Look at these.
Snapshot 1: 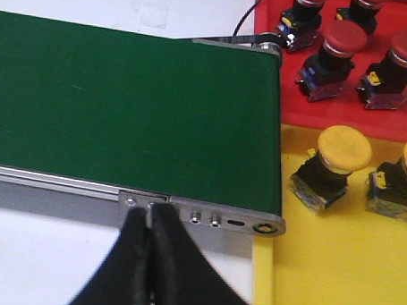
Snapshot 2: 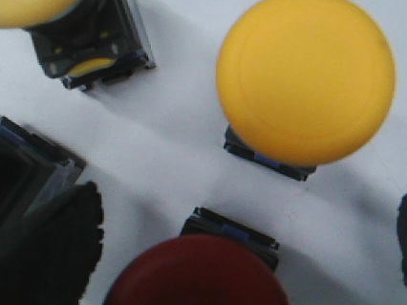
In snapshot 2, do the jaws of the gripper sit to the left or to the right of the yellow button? left
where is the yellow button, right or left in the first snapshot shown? right
